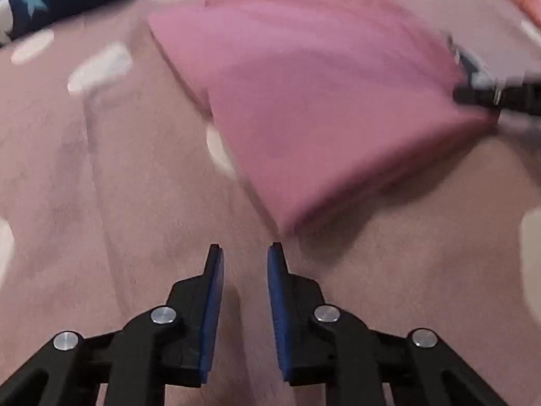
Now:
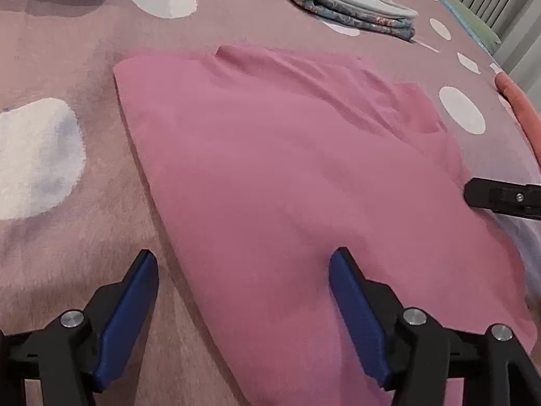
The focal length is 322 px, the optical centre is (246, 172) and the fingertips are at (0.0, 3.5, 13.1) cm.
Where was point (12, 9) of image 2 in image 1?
[74, 24]
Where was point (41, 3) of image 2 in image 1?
[93, 17]
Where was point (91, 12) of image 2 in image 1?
[125, 10]
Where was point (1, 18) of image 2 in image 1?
[69, 31]
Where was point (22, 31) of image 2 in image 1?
[86, 31]
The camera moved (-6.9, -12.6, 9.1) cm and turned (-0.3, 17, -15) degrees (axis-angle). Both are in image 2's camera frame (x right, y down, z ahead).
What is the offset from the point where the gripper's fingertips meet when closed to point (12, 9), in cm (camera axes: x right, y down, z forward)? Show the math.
Same point in image 1: (74, 24)
Lens distortion: too large to triangulate
Estimated depth ≈ 18.2 cm
Right of the camera ≈ -18.8 cm
Down from the camera ≈ -13.0 cm
Offset = (right, down, depth) − fingertips = (-18.8, -13.0, 18.2) − (0.0, 3.5, 13.1) = (-18.8, -16.5, 5.1) cm
If I closed now, would that point be between the fingertips? no
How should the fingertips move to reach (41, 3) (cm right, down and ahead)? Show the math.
Same point in image 1: (93, 17)
Lens distortion: too large to triangulate
Estimated depth ≈ 19.5 cm
Right of the camera ≈ -16.6 cm
Down from the camera ≈ -13.6 cm
Offset = (right, down, depth) − fingertips = (-16.6, -13.6, 19.5) − (0.0, 3.5, 13.1) = (-16.6, -17.1, 6.4) cm
If I closed now, would that point be between the fingertips? no
